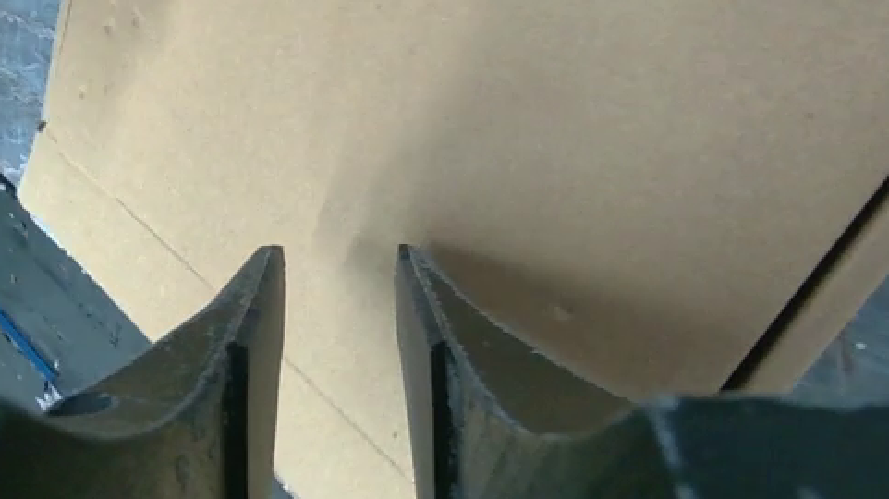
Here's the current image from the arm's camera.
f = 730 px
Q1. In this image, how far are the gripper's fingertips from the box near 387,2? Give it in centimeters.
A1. From the end effector fingertips to the box near 387,2 it is 5.7 centimeters.

